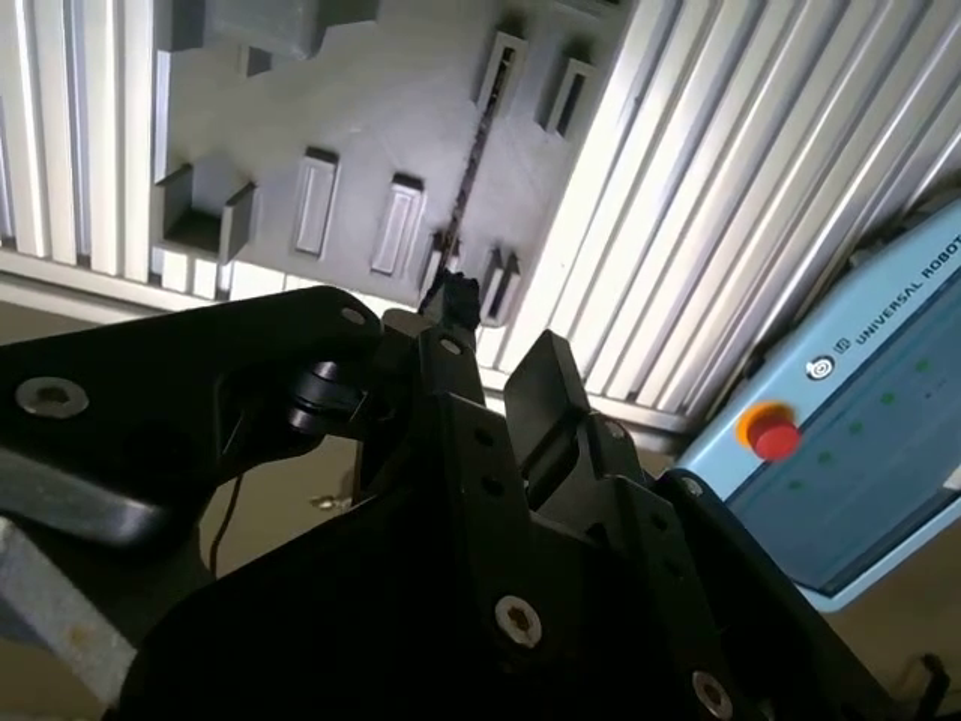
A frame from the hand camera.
Q: Is the red button at (772,434)'s width under 0.57 in?
A: no
Q: From where this photo was taken, how far away is the red button at (772,434), in inches? Leave out the unit.
A: 14.2
